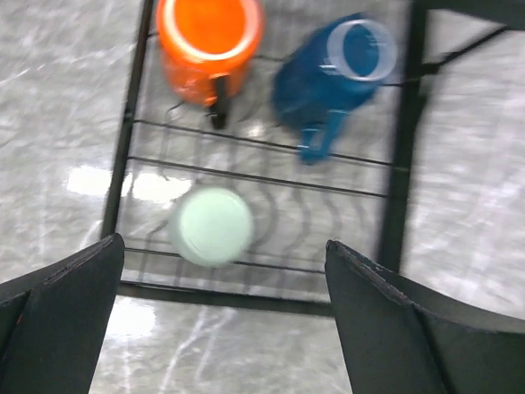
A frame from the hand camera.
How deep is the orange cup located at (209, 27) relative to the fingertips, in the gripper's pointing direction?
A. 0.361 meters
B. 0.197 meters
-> B.
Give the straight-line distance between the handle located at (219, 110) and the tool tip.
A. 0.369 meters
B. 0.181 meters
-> B.
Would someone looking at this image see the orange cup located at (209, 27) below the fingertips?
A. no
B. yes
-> A.
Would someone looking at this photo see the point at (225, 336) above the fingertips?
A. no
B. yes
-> A.
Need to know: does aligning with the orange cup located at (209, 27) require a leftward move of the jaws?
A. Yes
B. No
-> A.
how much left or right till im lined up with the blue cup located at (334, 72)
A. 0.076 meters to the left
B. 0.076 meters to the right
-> B.
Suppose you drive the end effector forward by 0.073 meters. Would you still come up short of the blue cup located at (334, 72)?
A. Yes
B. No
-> A.
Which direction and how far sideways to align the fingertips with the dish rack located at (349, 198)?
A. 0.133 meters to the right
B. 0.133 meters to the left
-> A.
